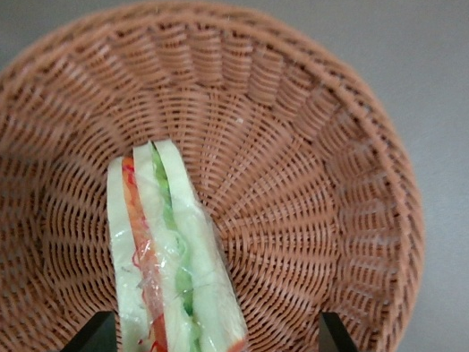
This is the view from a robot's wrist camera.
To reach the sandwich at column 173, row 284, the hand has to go left.
